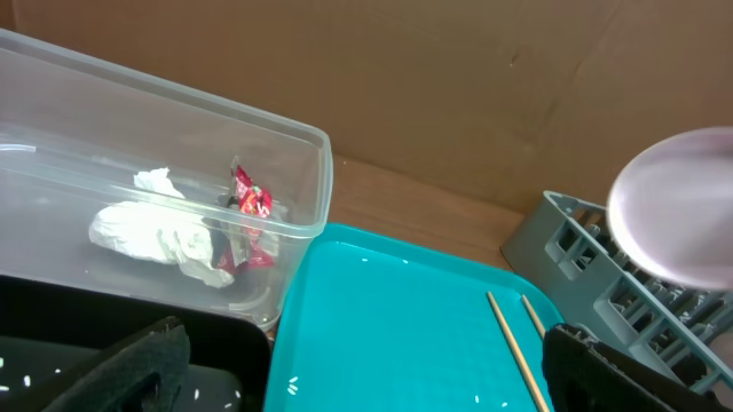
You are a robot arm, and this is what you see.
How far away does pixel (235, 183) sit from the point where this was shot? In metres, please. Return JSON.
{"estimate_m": 0.374}
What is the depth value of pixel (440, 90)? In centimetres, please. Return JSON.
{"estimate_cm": 56.6}
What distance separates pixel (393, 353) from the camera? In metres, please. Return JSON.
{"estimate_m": 0.307}
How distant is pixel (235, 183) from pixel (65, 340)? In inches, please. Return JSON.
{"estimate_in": 7.5}
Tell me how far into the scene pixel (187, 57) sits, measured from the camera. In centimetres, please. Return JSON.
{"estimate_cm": 53.3}
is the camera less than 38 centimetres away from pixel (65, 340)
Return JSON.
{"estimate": true}
